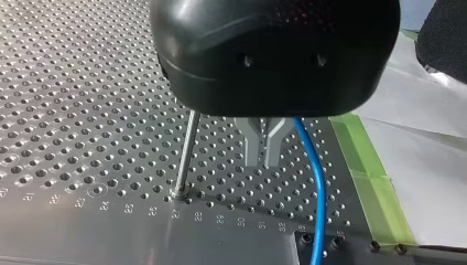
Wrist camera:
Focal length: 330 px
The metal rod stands 0.09 m high.
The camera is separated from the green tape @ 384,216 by 0.36 m.
